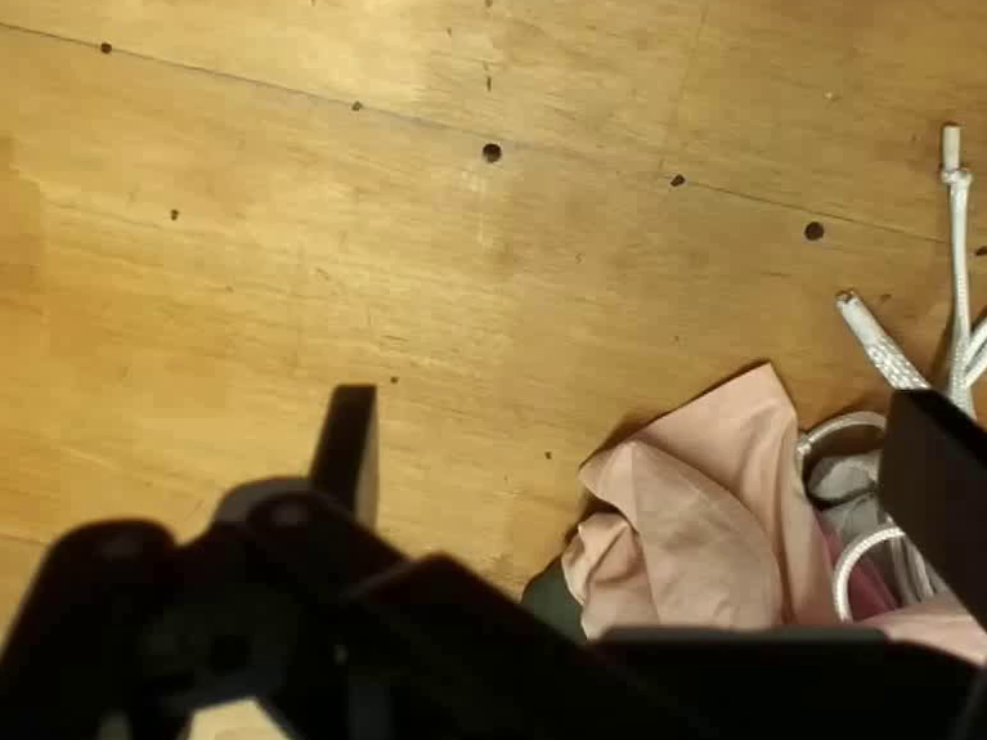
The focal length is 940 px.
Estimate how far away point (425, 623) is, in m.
0.088
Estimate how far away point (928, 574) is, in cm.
44.8
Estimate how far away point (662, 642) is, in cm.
9.7
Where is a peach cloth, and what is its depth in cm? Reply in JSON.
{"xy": [705, 556], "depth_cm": 42.8}
